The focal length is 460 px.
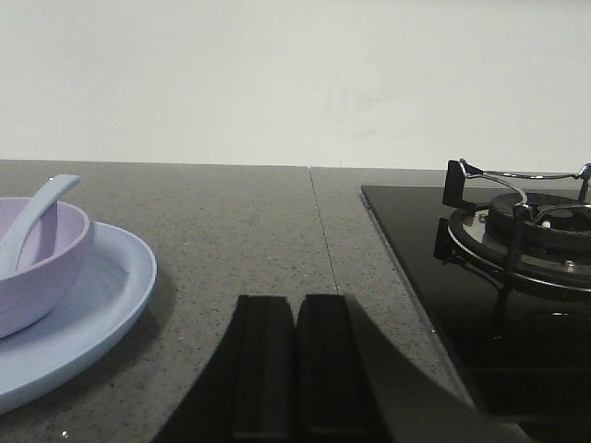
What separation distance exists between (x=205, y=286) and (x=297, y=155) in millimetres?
362

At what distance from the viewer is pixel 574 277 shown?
36.3 cm

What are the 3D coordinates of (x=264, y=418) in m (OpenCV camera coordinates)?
(-0.005, 0.032, 0.070)

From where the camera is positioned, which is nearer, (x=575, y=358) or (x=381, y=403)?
(x=381, y=403)

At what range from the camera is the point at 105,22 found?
23.90 inches

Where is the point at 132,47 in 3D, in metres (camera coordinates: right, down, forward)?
(-0.219, -0.218, 0.619)

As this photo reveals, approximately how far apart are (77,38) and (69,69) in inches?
1.71

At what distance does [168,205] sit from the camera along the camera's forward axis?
51.8 centimetres

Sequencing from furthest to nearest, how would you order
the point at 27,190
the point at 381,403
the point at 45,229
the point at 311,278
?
the point at 27,190
the point at 311,278
the point at 45,229
the point at 381,403

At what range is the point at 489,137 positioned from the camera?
0.685 m

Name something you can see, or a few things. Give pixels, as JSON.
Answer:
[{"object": "black glass hob", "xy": [480, 305]}]

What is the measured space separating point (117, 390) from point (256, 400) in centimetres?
21.2

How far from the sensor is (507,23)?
0.630m

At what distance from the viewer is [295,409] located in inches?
2.89

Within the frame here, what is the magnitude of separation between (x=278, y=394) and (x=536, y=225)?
15.10 inches

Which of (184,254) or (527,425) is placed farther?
(184,254)

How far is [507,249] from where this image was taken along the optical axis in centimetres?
40.9

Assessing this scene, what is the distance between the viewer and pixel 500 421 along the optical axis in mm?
238
